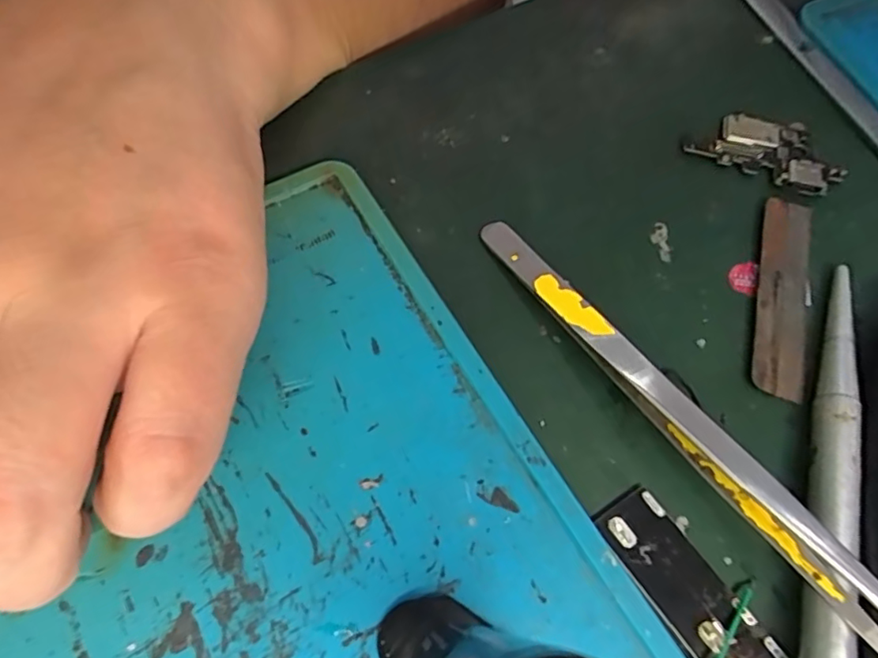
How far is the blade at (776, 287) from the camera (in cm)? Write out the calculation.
Edges: (787, 200), (776, 397)
Physical size ≈ 5.0 cm
Apparent size = √((787 - 776)² + (397 - 200)²) = 197 px
Focal length ≈ 570 px
Depth = focal length × physical size / apparent size = 570 × 5.0 / 197 = 14.5 cm
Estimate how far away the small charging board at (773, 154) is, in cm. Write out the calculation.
Edges: (682, 139), (827, 193)
Physical size ≈ 4.3 cm
Apparent size = √((827 - 682)² + (193 - 139)²) = 155 px
Depth = focal length × physical size / apparent size = 570 × 4.3 / 155 = 15.8 cm
